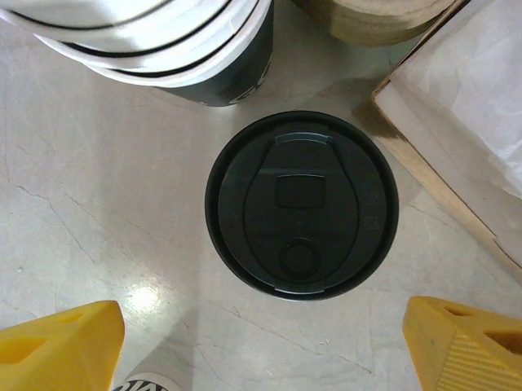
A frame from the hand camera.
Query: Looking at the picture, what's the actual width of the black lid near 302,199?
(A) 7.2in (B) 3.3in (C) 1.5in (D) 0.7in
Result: B
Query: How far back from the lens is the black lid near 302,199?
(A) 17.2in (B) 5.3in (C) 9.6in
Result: B
